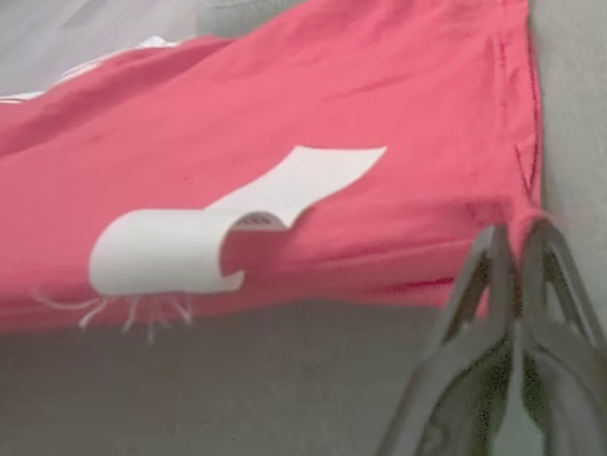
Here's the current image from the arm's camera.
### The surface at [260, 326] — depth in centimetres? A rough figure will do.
Depth: 22 cm.

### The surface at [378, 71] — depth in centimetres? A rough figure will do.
Depth: 28 cm.

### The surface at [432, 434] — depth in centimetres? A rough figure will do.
Depth: 7 cm.

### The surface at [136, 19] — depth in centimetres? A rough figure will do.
Depth: 175 cm.

